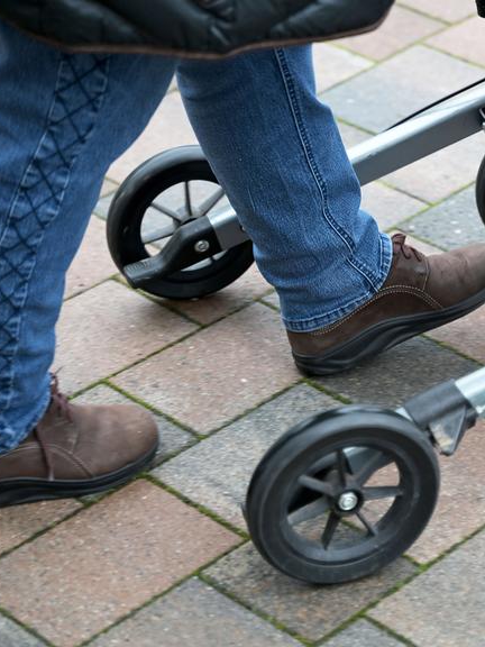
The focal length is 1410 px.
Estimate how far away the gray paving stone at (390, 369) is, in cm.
272.7
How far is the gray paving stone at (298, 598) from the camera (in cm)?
222.9
